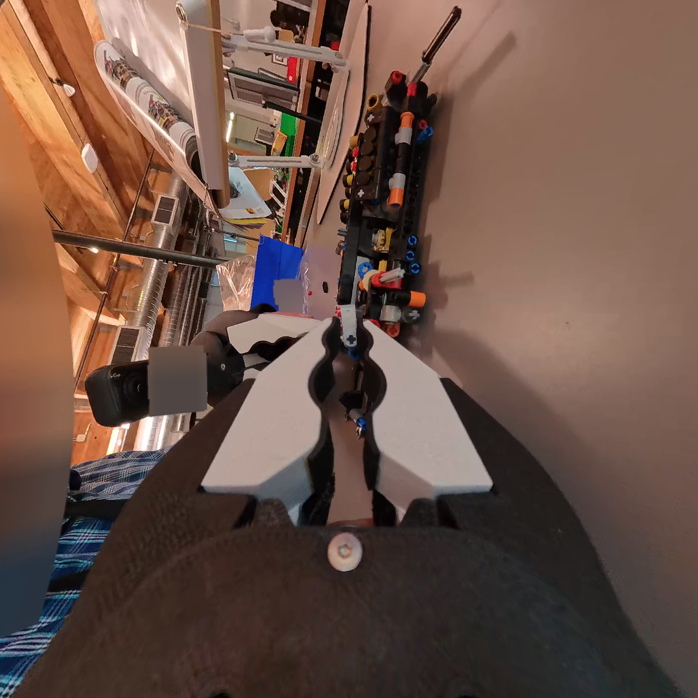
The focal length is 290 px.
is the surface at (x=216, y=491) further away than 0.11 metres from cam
No
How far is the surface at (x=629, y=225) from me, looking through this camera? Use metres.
0.068 metres
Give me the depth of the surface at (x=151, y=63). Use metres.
0.363 metres
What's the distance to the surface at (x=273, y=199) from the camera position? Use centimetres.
229.3 centimetres
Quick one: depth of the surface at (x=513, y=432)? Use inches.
3.6 inches
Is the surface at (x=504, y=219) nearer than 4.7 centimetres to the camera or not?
No
